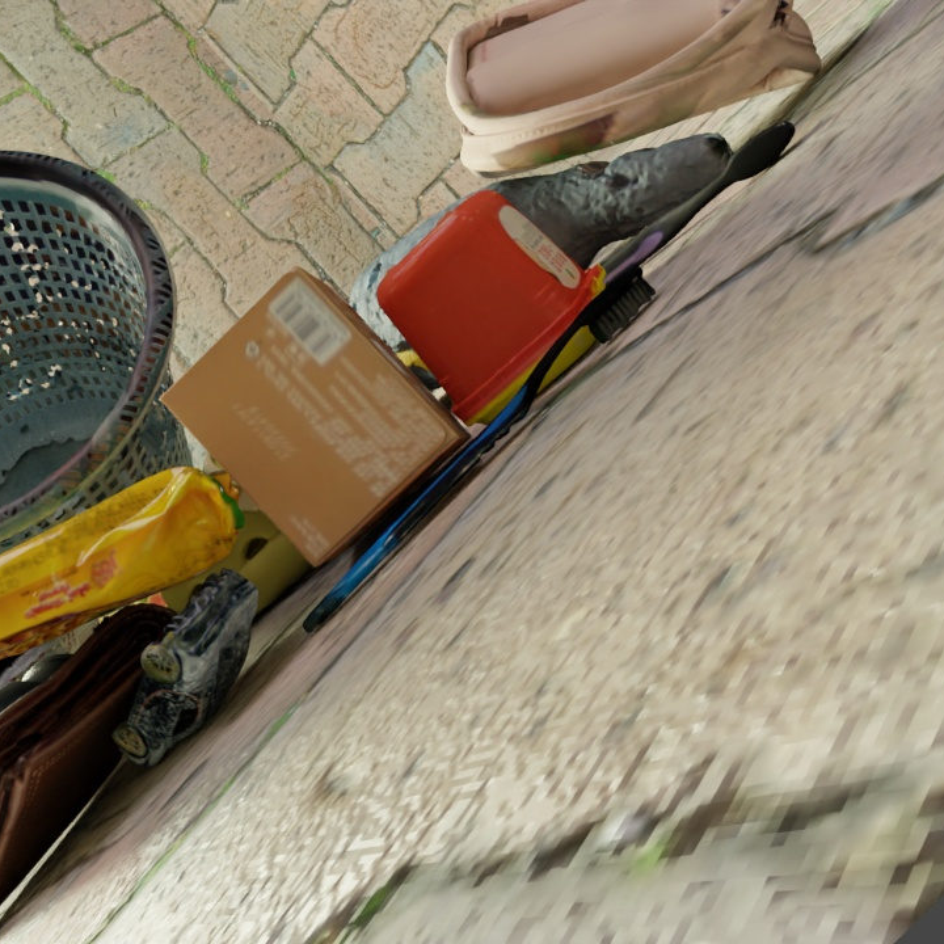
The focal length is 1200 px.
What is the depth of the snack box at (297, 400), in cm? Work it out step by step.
Endpoints: (230, 327), (393, 500)
Actual span ≈ 10.0 cm
Apparent span = √((393 − 230)² + (500 − 327)²) = 238 px
Distance = focal length × actual span ÷ apparent span = 1200 × 10.0 ÷ 238 = 50.4 cm
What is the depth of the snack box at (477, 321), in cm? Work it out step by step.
Endpoints: (592, 267), (463, 422)
Actual span ≈ 8.8 cm
Apparent span = √((592 − 463)² + (422 − 267)²) = 202 px
Distance = focal length × actual span ÷ apparent span = 1200 × 8.8 ÷ 202 = 52.3 cm
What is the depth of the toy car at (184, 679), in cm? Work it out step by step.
Endpoints: (256, 588), (121, 752)
Actual span ≈ 8.3 cm
Apparent span = √((256 − 121)² + (752 − 588)²) = 212 px
Distance = focal length × actual span ÷ apparent span = 1200 × 8.3 ÷ 212 = 47.0 cm
